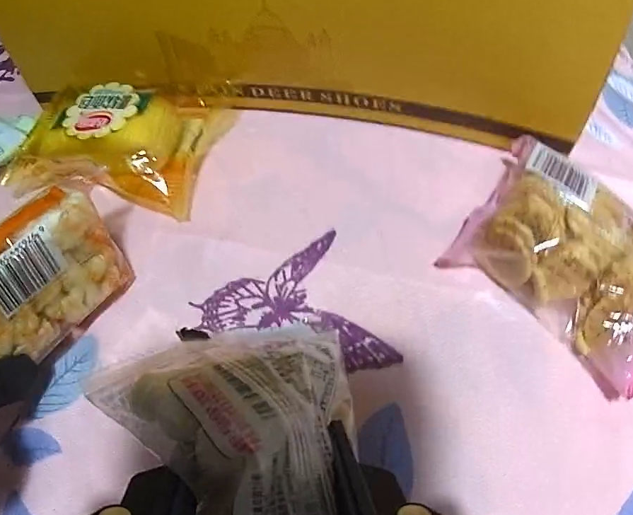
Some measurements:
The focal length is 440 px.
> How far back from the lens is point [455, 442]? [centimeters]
13.5 centimeters, roughly.
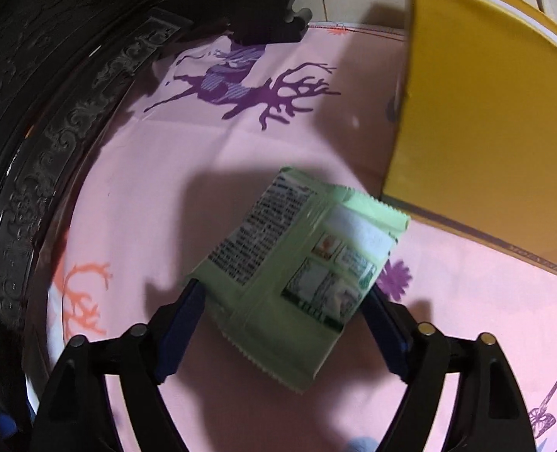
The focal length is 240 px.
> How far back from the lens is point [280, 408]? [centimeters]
10.3 centimeters, roughly.
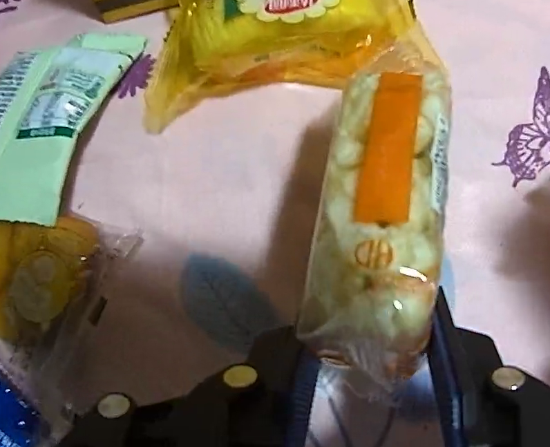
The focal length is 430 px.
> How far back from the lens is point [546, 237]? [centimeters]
11.0 centimeters, roughly.
